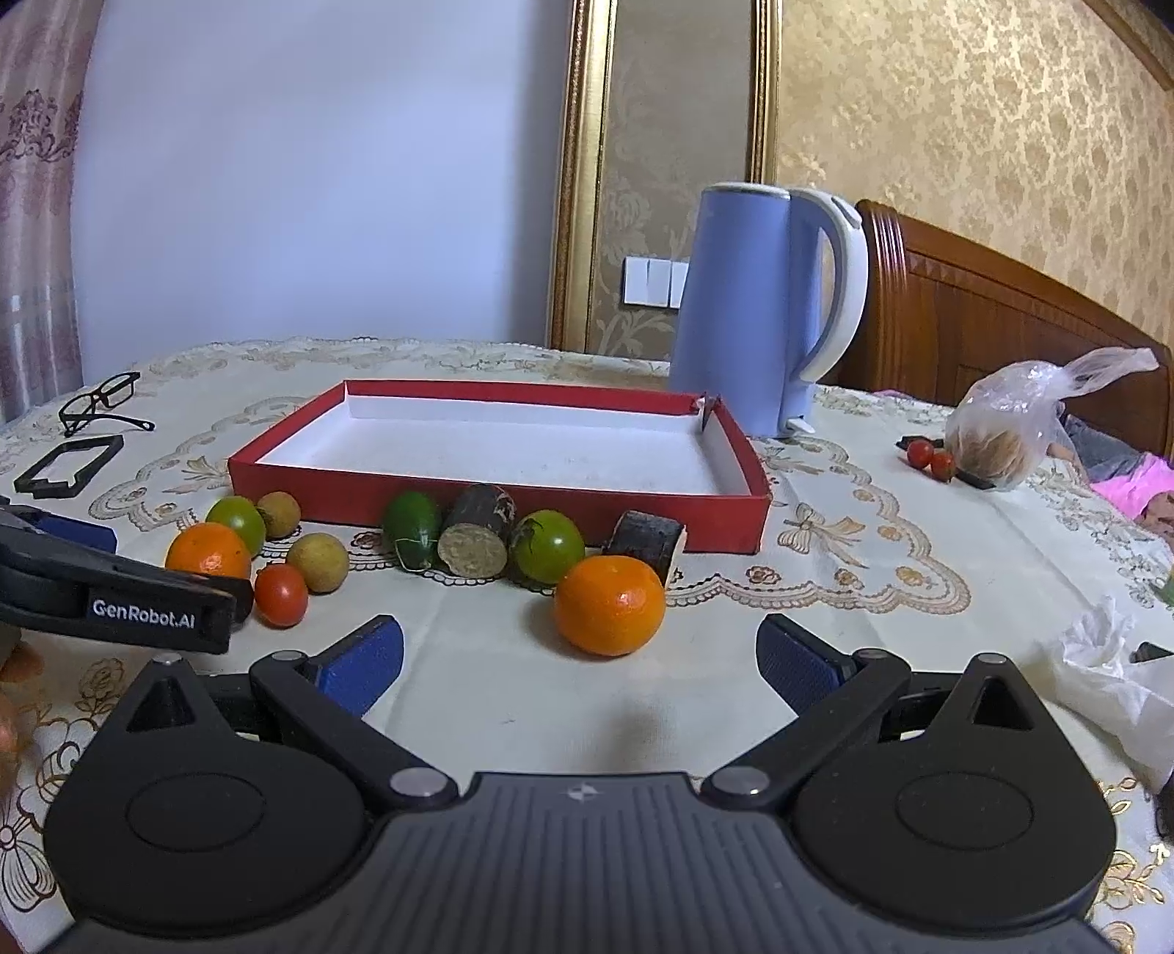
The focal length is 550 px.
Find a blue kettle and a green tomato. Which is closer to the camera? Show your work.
Blue kettle: at (752, 346), depth ≈ 45.4 cm
Green tomato: at (544, 544), depth ≈ 24.3 cm
Depths: 24.3 < 45.4
Answer: green tomato
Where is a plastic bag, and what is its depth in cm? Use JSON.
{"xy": [1000, 432], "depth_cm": 37.5}
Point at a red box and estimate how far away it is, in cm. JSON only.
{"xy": [593, 455], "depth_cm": 40.2}
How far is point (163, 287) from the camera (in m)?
0.92
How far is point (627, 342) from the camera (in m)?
1.01
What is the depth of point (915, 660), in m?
0.21
